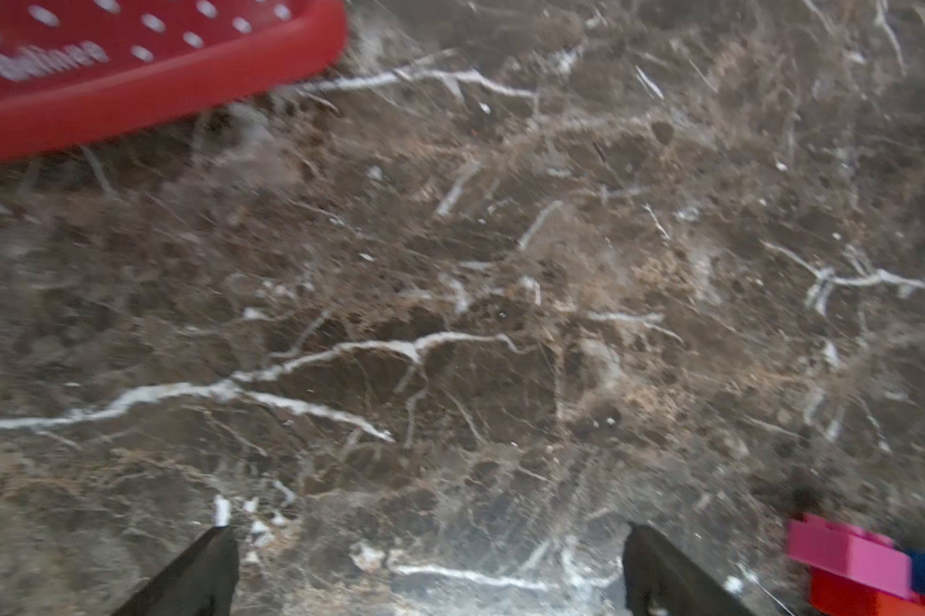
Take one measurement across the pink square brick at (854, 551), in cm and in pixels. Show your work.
Real size ~ 2.6 cm
Edge pixels: (845, 577), (862, 529)
Size in pixels = sqrt((862 - 845)**2 + (577 - 529)**2) = 51 px
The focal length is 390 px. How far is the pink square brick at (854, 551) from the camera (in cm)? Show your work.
Distance from the camera = focal length * real size / size in pixels = 390 * 2.6 / 51 = 19.9 cm
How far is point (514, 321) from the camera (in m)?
0.23
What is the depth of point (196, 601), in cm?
7.8
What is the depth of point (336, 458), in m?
0.20
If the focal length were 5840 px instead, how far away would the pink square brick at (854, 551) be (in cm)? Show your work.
Distance from the camera = focal length * real size / size in pixels = 5840 * 2.6 / 51 = 297.7 cm
